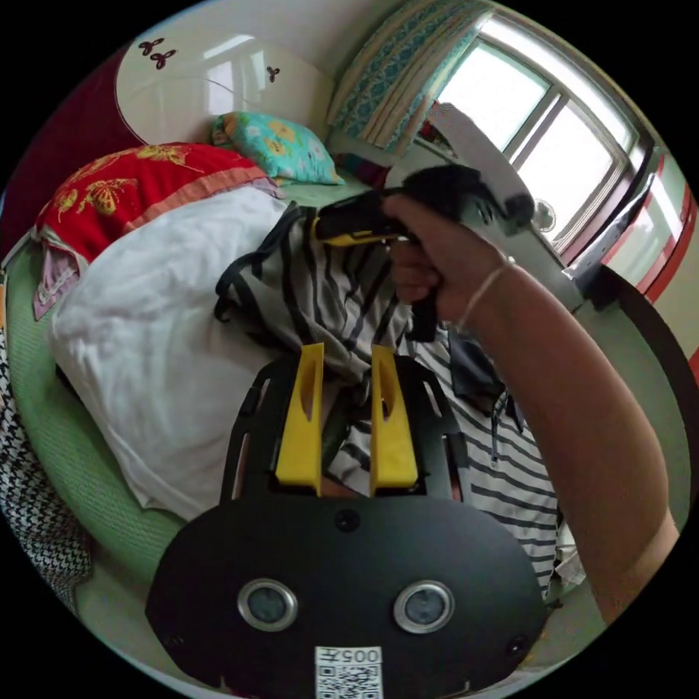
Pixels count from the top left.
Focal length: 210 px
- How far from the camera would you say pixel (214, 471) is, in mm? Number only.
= 164
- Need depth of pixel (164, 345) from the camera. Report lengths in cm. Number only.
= 17.4
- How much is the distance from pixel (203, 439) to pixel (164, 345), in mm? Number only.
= 105
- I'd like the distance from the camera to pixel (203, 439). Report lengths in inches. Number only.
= 6.6
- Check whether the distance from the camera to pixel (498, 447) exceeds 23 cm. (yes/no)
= Yes
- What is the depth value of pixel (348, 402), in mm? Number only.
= 278
